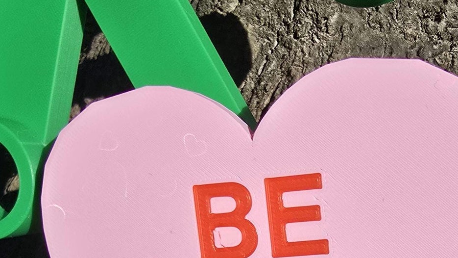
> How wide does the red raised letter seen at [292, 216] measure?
A grasp on the red raised letter seen at [292, 216] requires a jaw opening of about 2.0 cm.
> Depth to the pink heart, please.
Seen from the camera, the pink heart lies at a depth of 33.8 cm.
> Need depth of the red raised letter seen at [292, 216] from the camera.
The estimated depth of the red raised letter seen at [292, 216] from the camera is 34.2 cm.
